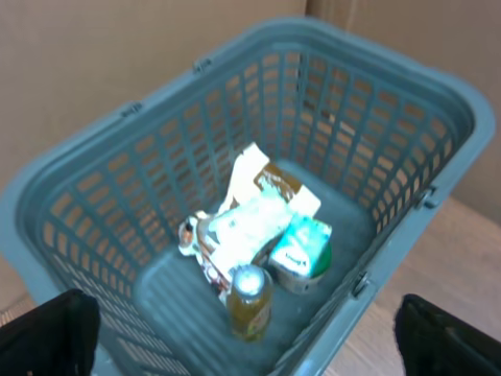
<question>If this photo were printed as a transparency, would the teal basket located at [365, 121] appear on the left or right when viewed face-up?</question>
<answer>right</answer>
<question>If the camera had to face away from the teal basket located at [365, 121], which way would it rotate, left or right?</question>
<answer>left</answer>
